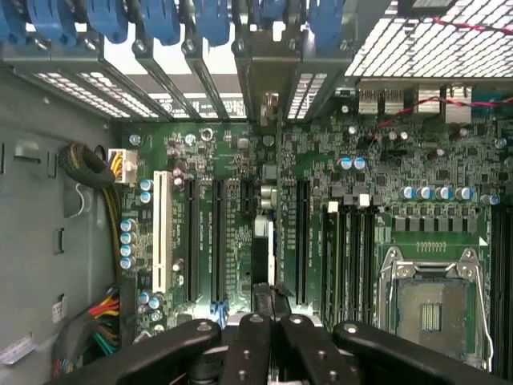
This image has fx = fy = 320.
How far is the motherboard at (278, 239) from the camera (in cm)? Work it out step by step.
True size ≈ 27.1 cm
Edge pixels: (122, 239), (491, 239)
Size in the image = 491 - 122 = 369 px
Distance = focal length * true size / size in the image = 320 * 27.1 / 369 = 23.5 cm
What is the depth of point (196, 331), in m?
0.099
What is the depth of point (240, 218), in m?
0.235
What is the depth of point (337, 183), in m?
0.233
